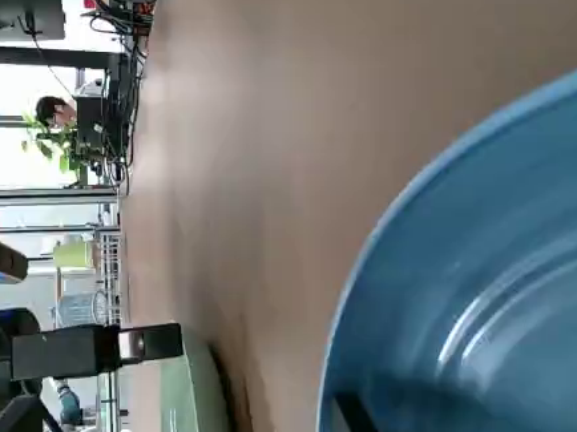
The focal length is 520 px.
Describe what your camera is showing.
A sideways view of a brown tabletop with a blue dish up close, a pale green dish by a black gripper part, and a room with a person, cables and a plant in the background.

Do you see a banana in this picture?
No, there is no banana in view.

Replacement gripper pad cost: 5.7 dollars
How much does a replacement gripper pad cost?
5.7 dollars

How do I reposition the tool tip sideways and up or down so it's aimed at the blue IKEA plate near x=511, y=295 (mm)? No need to be exact.
72 millimeters to the right, 43 millimeters up

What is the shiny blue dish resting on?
A brown tabletop.

